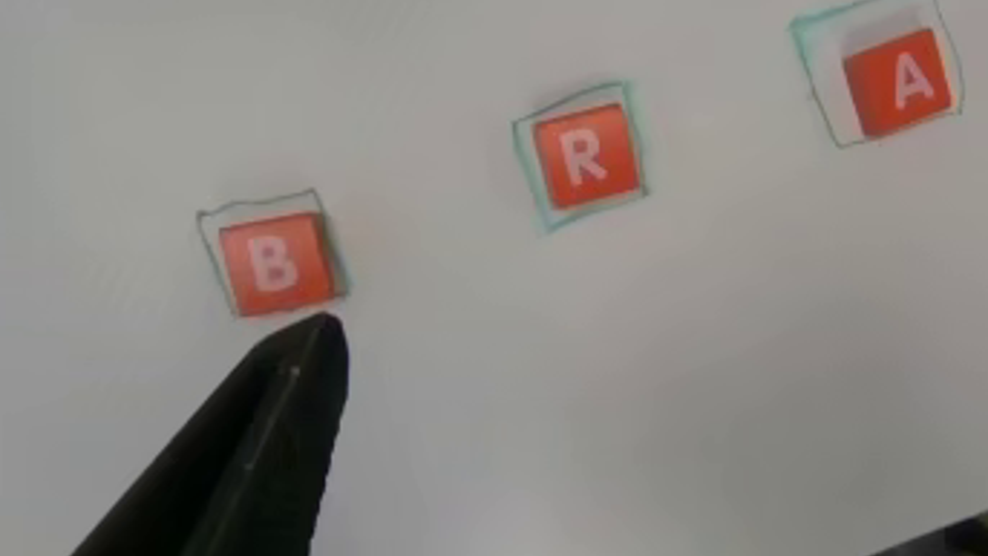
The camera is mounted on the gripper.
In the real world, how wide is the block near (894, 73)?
~3.3 cm
